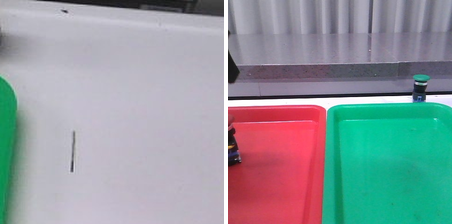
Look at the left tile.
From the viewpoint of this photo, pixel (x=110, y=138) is 426 millimeters away.
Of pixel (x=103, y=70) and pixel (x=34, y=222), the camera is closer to pixel (x=34, y=222).
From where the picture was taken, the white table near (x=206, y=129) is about 446 millimeters away.
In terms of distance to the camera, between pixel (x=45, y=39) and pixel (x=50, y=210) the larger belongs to pixel (x=45, y=39).
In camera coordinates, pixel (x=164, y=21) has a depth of 521 millimeters.
